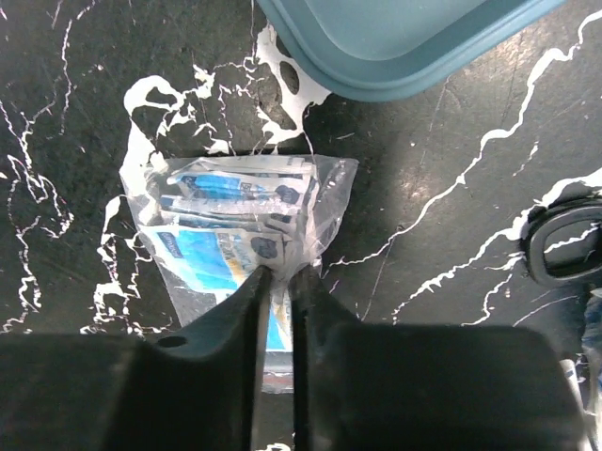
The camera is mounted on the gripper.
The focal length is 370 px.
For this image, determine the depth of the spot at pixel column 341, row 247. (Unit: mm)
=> Around 144 mm
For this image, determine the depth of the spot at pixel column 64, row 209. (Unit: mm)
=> Around 157 mm
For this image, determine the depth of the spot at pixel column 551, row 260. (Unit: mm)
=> Around 132 mm
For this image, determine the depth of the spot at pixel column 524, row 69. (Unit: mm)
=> Around 103 mm
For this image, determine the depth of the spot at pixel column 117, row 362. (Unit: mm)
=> Around 32 mm
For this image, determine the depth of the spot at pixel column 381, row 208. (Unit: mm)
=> Around 132 mm
